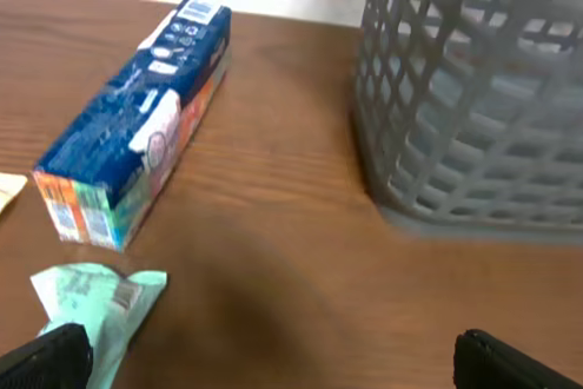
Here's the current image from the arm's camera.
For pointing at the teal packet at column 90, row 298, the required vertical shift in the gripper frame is down.
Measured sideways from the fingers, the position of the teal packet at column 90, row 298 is 4 inches to the left.
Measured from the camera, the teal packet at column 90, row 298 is 9 inches away.
